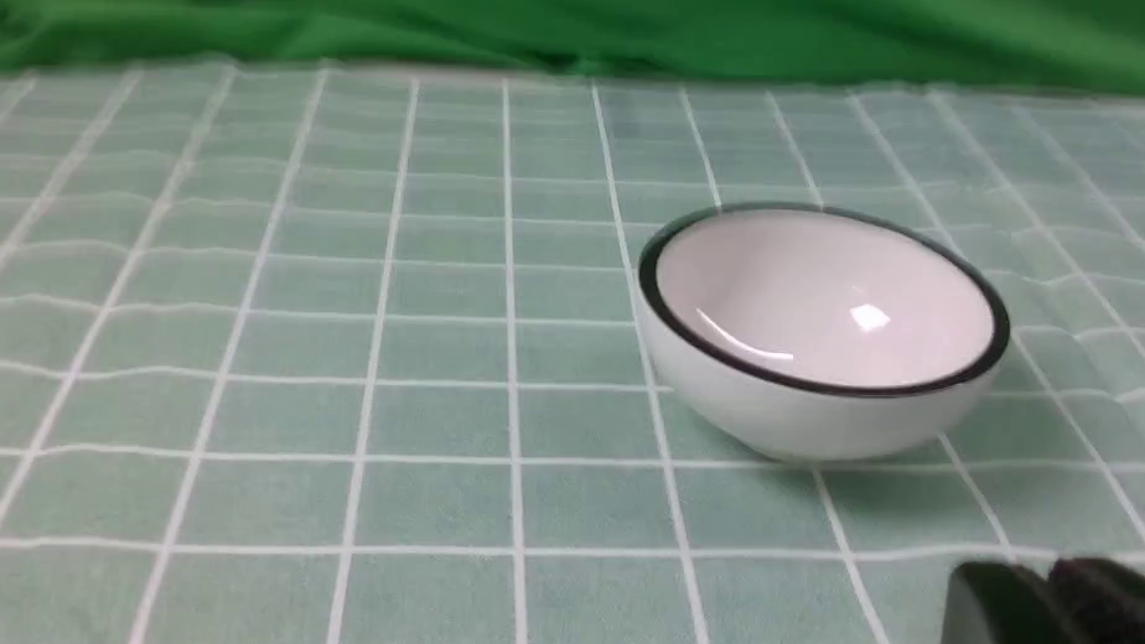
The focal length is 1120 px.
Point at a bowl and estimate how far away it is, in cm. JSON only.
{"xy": [823, 328], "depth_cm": 38.0}
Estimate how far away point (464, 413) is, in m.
0.363
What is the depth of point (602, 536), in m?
0.321
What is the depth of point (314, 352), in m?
0.382
